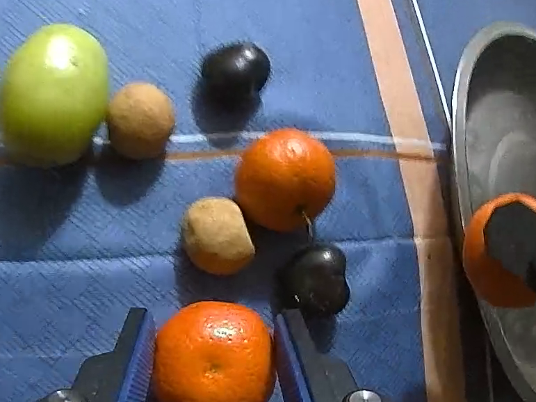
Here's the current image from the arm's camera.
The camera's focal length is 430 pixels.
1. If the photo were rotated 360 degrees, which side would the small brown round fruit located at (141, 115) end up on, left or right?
left
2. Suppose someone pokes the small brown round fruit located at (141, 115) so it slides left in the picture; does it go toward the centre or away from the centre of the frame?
away from the centre
